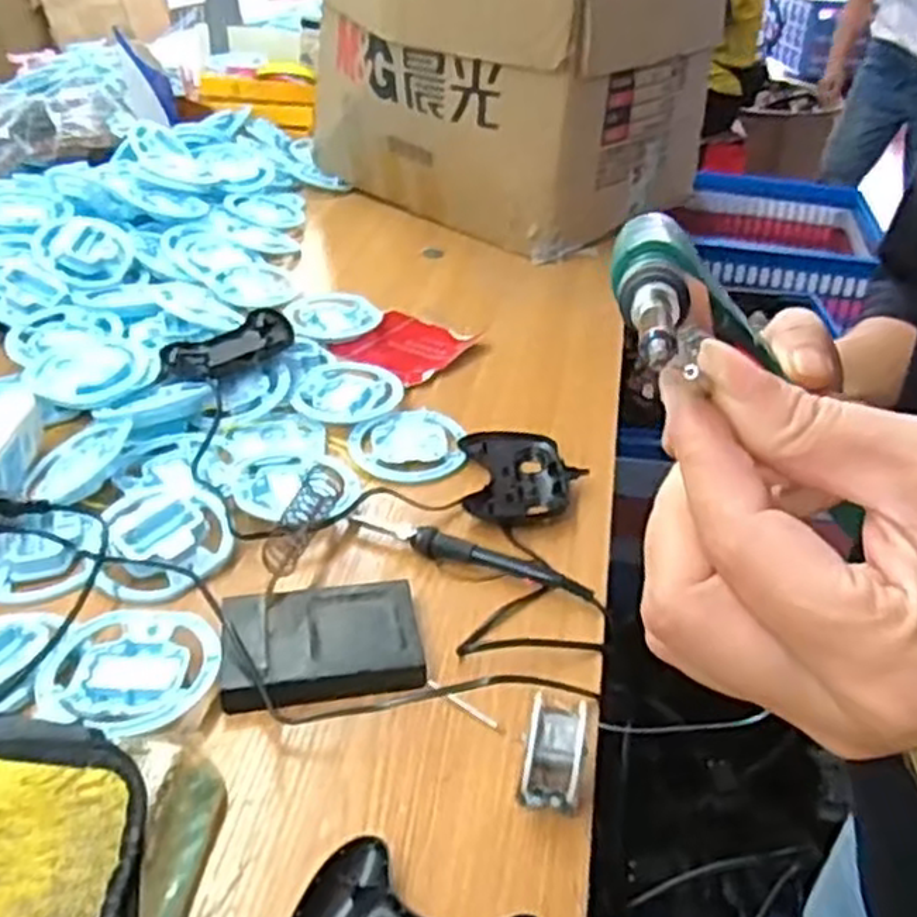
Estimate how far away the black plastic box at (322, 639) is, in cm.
61.2
